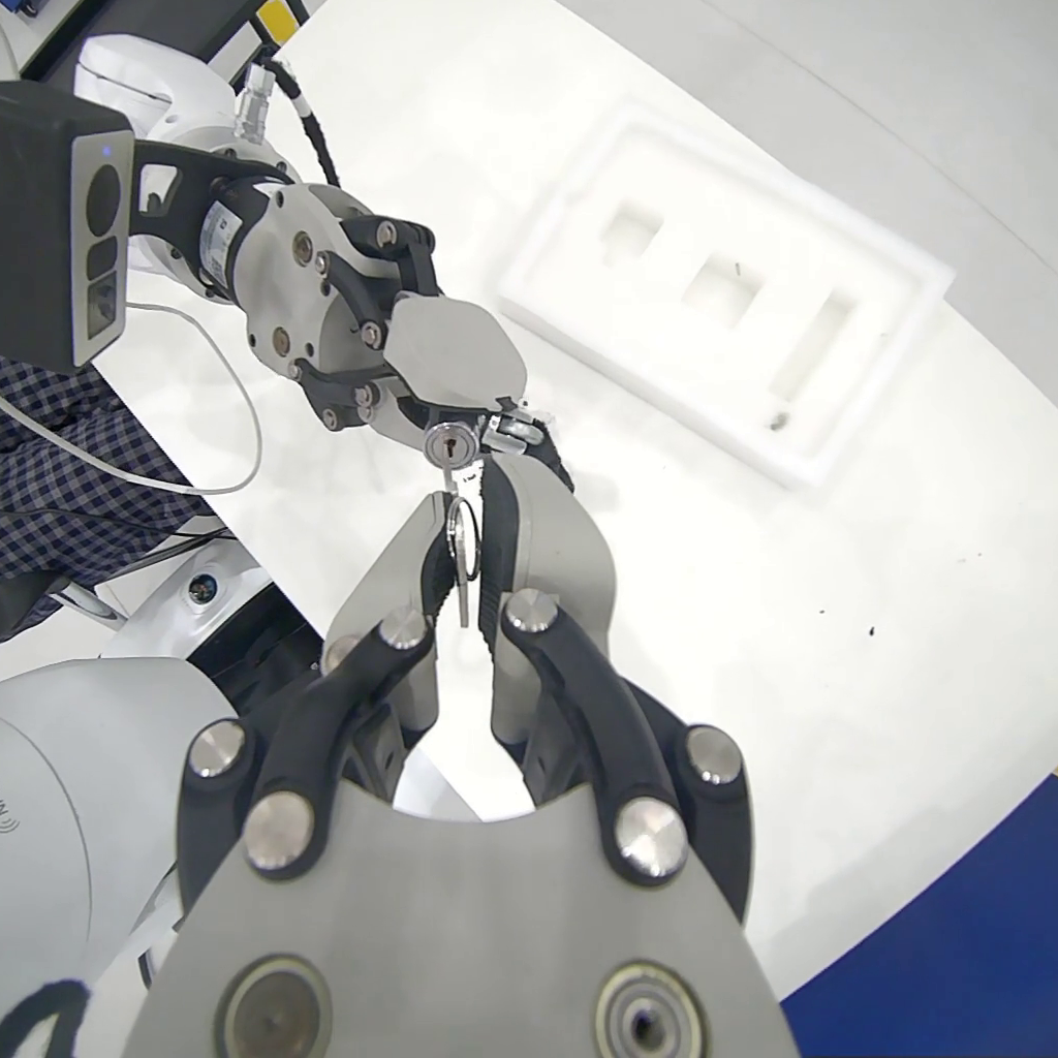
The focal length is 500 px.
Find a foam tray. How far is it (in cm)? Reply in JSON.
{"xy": [870, 278], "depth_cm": 38.3}
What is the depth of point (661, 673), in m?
0.425
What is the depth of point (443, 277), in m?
0.469
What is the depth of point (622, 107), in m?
0.440
